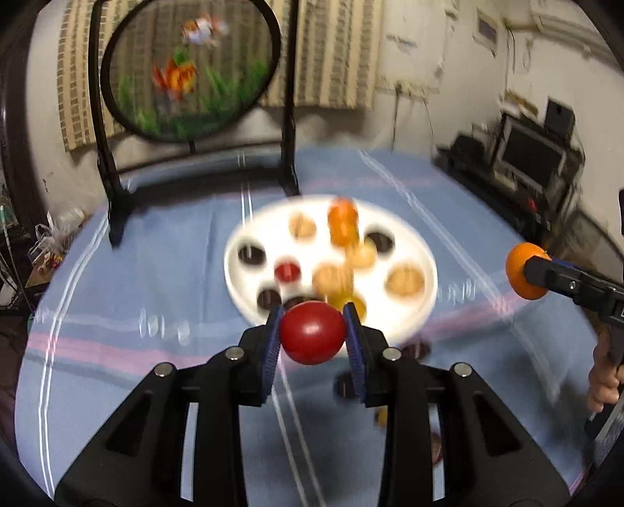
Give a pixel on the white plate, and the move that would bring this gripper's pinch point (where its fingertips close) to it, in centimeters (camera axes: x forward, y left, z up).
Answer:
[422, 286], offset (12.0, -12.7, -1.0)

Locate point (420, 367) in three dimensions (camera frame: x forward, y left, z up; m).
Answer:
(0.068, -0.037, -0.041)

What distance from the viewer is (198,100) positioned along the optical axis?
29.7 cm

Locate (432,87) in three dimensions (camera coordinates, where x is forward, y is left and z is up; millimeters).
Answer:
(958, -653, 858)

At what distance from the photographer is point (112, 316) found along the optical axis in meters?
0.206

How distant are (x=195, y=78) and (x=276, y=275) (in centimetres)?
32.5

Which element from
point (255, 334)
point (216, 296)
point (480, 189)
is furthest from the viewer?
point (480, 189)

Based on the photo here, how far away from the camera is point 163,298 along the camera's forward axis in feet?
0.797

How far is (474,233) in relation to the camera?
0.370m

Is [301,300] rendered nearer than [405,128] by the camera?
Yes

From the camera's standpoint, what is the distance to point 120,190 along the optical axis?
330 millimetres

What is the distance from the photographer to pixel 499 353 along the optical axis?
20.1 centimetres

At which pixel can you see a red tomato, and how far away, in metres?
(312, 334), 0.099 metres

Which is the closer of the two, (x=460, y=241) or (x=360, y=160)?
(x=460, y=241)

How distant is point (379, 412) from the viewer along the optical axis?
165mm

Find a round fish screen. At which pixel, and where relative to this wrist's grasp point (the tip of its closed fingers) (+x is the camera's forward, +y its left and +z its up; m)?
[187, 73], offset (0.130, 0.192, 0.302)

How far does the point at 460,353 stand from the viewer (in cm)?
21.0

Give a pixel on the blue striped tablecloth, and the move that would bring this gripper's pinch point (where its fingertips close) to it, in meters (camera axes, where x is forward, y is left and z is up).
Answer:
[117, 351], offset (0.046, 0.210, -0.078)

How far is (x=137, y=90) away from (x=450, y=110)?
1460mm

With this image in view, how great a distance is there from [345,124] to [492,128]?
107.0 cm

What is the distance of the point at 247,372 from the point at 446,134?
153.0 cm

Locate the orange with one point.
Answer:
(516, 265)
